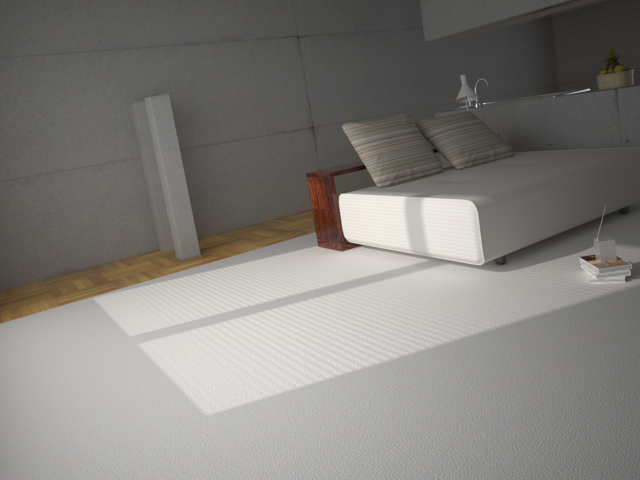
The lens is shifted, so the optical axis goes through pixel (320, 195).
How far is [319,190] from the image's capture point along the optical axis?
504 cm

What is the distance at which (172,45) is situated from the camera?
6.48 metres

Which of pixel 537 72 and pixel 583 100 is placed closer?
pixel 583 100

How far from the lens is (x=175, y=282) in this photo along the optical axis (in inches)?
190

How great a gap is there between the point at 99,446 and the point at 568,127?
537 cm

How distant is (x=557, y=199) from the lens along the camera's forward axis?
399 centimetres

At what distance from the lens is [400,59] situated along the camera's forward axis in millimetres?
8319

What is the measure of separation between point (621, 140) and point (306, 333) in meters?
4.03

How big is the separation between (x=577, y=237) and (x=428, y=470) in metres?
2.90

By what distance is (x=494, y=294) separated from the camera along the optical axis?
330 cm

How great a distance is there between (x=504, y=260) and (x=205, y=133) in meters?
4.13

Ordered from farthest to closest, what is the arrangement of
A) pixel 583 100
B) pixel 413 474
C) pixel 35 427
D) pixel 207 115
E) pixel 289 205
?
pixel 289 205, pixel 207 115, pixel 583 100, pixel 35 427, pixel 413 474

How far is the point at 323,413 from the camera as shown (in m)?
2.29

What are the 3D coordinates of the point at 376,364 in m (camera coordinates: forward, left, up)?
(2.65, -0.27, -0.81)

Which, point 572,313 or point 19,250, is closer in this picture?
point 572,313

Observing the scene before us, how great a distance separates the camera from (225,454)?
211 cm

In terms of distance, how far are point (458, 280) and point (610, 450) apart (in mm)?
1898

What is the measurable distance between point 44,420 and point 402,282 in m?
2.27

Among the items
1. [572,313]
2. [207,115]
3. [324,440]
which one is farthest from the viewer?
[207,115]

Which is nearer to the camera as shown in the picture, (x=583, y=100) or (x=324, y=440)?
(x=324, y=440)

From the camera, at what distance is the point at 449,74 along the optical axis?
8852 mm

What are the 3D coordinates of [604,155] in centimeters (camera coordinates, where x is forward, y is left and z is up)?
(454, -234, 33)

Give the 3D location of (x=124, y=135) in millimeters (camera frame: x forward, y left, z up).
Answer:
(6225, 2201, 674)
